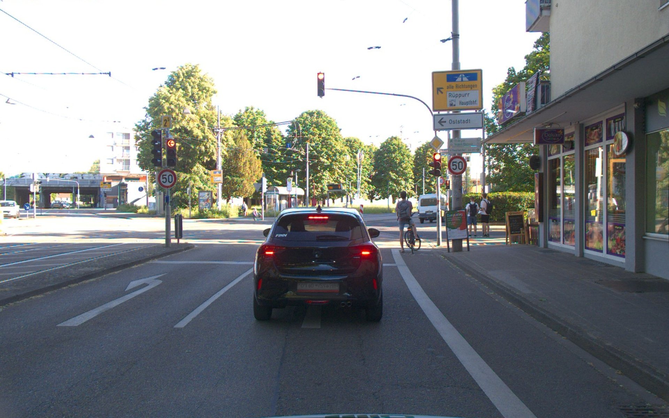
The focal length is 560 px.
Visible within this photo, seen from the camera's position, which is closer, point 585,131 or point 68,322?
point 68,322

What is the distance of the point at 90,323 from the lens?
6.97 metres

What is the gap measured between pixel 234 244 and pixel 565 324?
15.1 m

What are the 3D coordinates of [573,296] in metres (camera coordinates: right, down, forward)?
(3.43, 1.28, 8.27)

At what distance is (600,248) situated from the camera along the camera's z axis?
1287 cm

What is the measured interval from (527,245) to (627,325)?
11.8m

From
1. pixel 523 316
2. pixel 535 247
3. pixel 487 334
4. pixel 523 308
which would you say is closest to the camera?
pixel 487 334

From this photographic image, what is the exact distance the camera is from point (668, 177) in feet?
34.9

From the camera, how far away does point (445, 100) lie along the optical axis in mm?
17539

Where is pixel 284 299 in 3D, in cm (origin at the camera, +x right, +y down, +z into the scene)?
(-69, 111, 694)

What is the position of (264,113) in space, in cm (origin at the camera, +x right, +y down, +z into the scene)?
(-1036, -1203, 7708)

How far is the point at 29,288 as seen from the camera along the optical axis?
29.8 ft

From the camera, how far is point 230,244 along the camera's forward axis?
20.2 meters

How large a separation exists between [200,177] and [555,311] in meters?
56.2

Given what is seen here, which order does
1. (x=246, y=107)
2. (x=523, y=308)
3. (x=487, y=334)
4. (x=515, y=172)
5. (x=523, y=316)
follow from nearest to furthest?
(x=487, y=334)
(x=523, y=316)
(x=523, y=308)
(x=515, y=172)
(x=246, y=107)

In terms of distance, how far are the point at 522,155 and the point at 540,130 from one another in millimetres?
29690

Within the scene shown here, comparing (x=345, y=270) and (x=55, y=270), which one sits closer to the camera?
(x=345, y=270)

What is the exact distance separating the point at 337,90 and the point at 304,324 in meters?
15.0

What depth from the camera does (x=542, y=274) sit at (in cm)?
1077

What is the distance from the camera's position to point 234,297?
9.14 m

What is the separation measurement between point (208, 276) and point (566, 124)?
9.64m

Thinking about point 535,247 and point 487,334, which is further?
point 535,247

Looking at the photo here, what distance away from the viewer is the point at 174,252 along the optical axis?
16.2m
